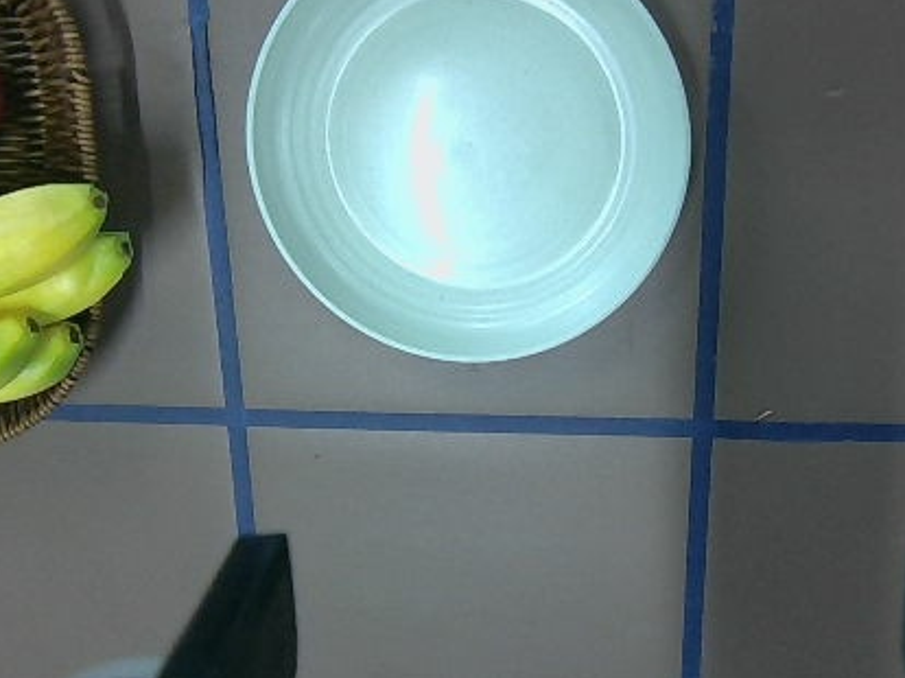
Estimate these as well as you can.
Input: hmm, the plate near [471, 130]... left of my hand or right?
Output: left
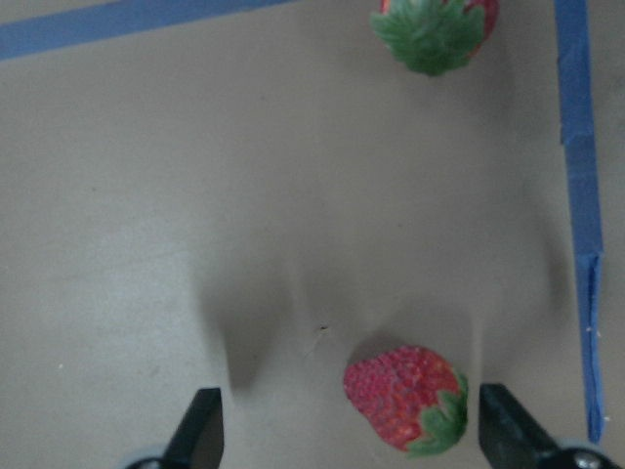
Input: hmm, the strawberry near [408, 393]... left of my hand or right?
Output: right
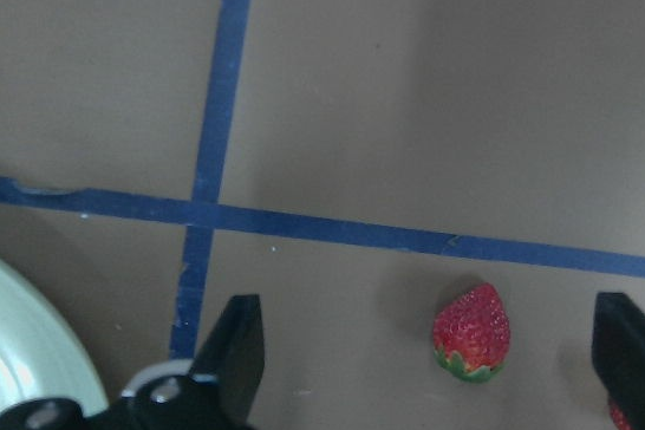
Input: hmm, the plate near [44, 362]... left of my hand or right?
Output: left
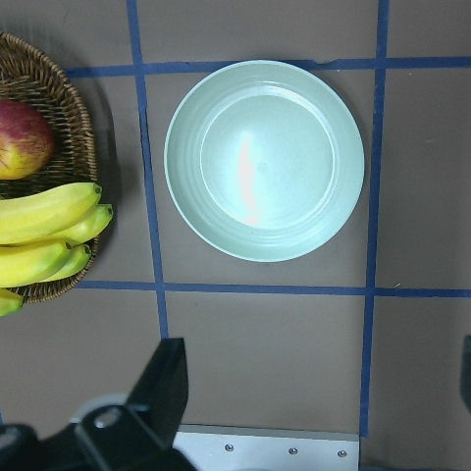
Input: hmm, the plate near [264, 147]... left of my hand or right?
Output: left
